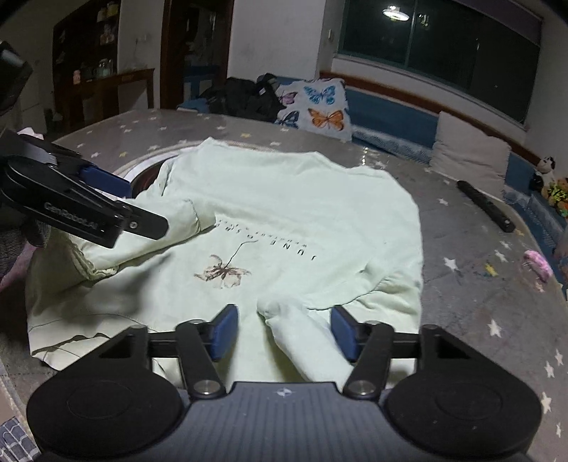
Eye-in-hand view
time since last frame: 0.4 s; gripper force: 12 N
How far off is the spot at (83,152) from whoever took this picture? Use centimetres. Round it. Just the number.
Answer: 41
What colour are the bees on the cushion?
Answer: They're butterflies, blue and orange.
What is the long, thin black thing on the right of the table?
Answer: It looks like a remote control.
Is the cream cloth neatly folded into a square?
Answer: No, it's spread out and crumpled.
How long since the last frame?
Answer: 0.4 s
